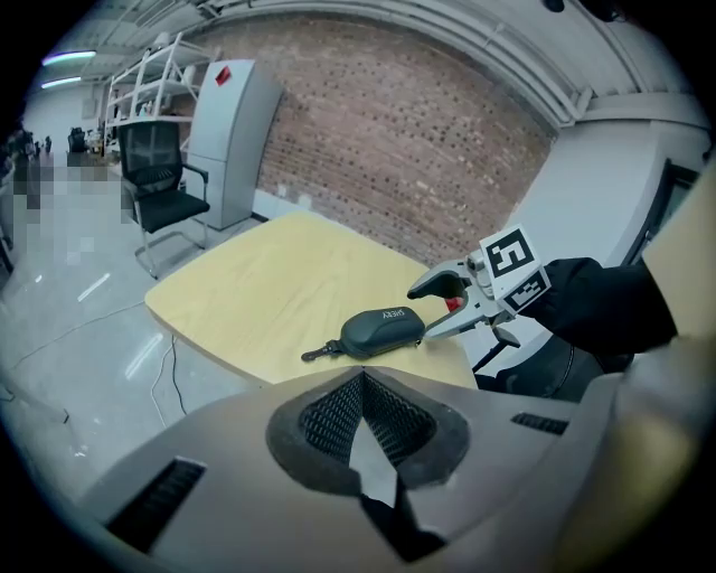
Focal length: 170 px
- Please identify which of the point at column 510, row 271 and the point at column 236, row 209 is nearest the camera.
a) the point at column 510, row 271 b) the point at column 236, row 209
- a) the point at column 510, row 271
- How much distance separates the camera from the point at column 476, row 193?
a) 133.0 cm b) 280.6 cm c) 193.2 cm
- a) 133.0 cm
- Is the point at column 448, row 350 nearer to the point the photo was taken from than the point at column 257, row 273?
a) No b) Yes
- a) No
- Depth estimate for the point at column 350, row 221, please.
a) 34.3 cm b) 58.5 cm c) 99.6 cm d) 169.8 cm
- d) 169.8 cm
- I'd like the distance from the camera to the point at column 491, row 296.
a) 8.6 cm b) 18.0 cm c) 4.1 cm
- b) 18.0 cm
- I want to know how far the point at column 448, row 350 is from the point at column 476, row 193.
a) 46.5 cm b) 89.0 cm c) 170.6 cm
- c) 170.6 cm
